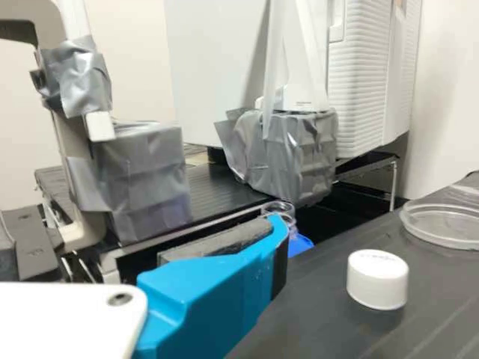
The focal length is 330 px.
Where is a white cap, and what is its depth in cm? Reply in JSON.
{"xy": [376, 282], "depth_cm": 22.5}
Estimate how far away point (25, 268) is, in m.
0.262
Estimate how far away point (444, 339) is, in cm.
19.9
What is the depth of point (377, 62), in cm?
48.8
